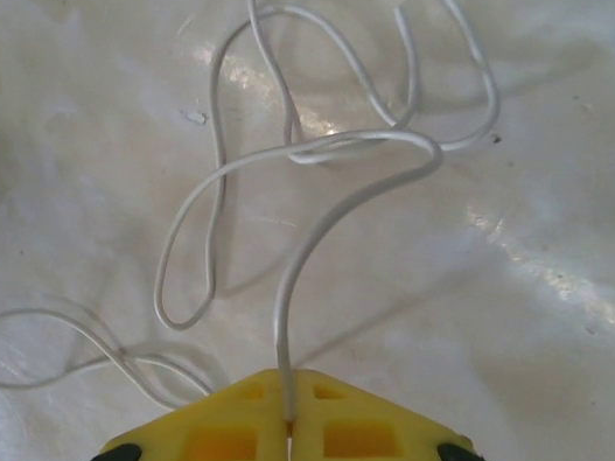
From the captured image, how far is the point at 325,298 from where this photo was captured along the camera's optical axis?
0.383 ft

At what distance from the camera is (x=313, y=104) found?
11.0cm

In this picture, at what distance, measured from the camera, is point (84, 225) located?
0.127m

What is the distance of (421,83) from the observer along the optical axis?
0.105 metres

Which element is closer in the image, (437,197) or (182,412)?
(182,412)

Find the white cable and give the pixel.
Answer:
(353, 142)

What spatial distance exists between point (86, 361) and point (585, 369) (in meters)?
0.132

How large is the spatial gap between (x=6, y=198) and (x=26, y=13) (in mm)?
53

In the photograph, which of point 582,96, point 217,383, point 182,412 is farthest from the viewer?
point 217,383

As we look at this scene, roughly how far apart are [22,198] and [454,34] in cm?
12.4

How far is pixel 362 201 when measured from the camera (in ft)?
0.364

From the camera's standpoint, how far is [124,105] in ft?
0.391

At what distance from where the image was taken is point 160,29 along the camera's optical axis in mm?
114

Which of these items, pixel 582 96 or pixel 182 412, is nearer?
pixel 182 412

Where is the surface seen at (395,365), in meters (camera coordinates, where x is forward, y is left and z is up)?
(0.116, -0.022, -0.034)

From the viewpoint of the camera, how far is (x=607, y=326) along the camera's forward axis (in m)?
0.105

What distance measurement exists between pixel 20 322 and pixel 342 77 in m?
0.120

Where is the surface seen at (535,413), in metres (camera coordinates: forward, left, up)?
(0.111, -0.053, -0.043)
